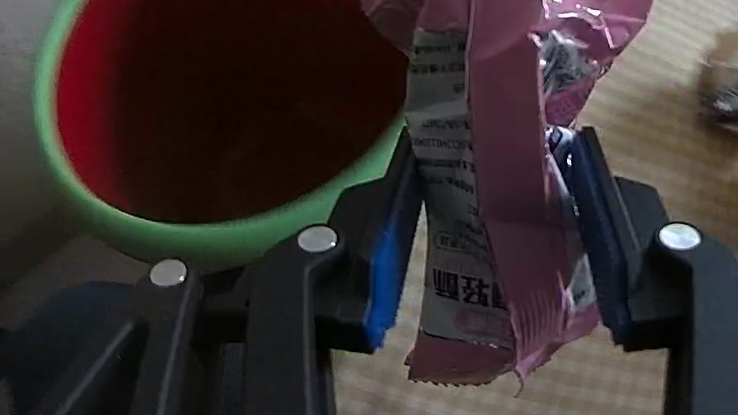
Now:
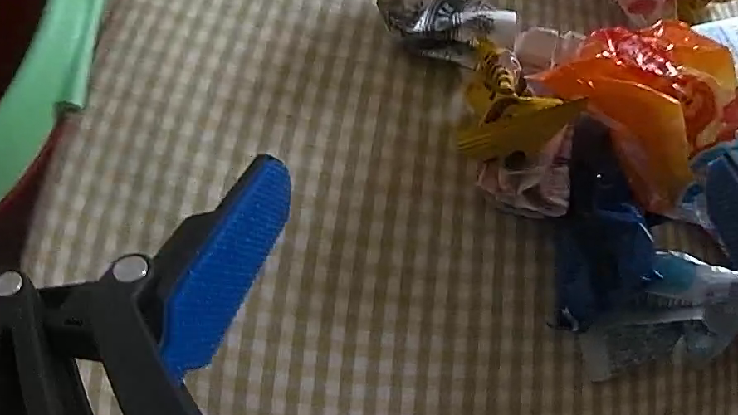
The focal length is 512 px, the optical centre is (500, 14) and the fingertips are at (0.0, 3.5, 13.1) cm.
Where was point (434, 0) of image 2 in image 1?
[737, 86]
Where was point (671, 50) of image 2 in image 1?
out of view
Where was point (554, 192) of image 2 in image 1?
out of view
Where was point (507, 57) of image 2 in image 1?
out of view
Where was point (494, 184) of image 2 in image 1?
out of view
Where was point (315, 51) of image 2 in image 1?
[636, 115]
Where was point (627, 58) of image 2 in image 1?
out of view
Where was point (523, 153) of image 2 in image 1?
out of view
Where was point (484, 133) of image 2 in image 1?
out of view
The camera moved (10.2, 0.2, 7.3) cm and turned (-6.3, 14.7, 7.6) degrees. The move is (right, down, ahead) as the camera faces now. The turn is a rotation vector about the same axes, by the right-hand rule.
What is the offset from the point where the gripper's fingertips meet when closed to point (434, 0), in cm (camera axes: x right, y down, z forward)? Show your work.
Match in image 1: (737, 86)
Lens distortion: too large to triangulate
Depth ≈ 24.6 cm
Right of the camera = (x - centre x) × depth / focal length = (434 - 500) × 24.6 / 512 = -3.2 cm
Down from the camera = (y - centre y) × depth / focal length = (0 - 14) × 24.6 / 512 = -0.7 cm
From the fingertips = (right, down, depth) - fingertips = (-3.2, -0.7, 24.6) - (0.0, 3.5, 13.1) = (-3.2, -4.2, 11.5) cm
Would closing now pinch that exact spot? no
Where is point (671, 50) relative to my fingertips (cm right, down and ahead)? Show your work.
Match in image 1: out of view, so can't triangulate
Depth ≈ 24.0 cm
Right of the camera ≈ 8.4 cm
Down from the camera ≈ 1.7 cm
From the fingertips = (right, down, depth) - fingertips = (8.4, 1.7, 24.0) - (0.0, 3.5, 13.1) = (8.4, -1.8, 10.9) cm
Would closing now pinch that exact spot? no
